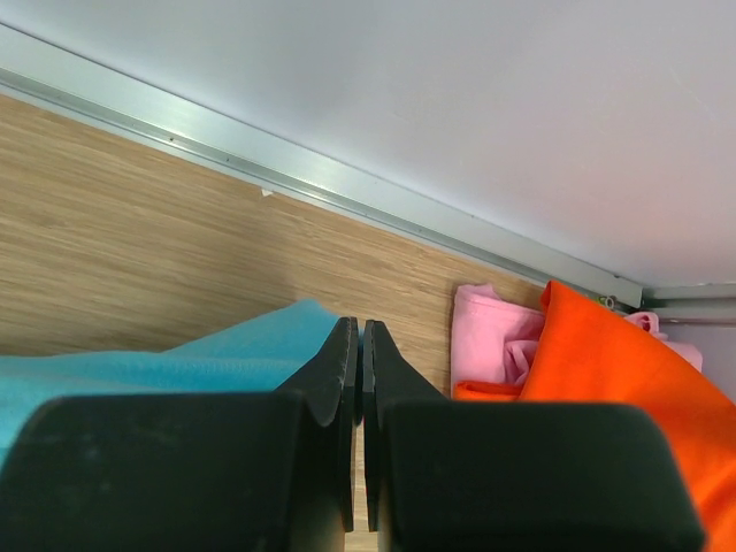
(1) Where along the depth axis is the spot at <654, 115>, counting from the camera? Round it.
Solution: Approx. 0.18m.
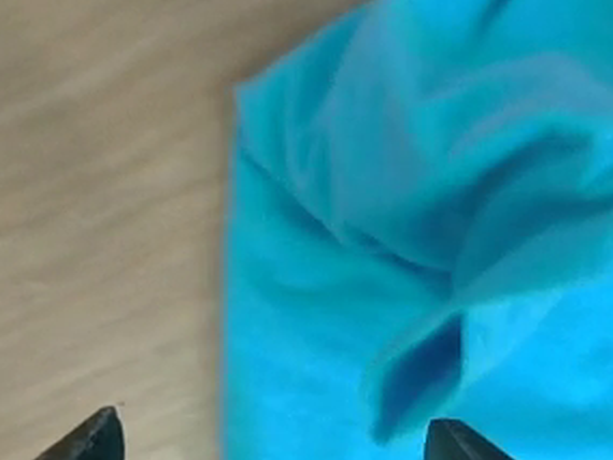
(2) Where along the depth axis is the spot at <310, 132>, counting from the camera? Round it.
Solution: Approx. 0.22m.
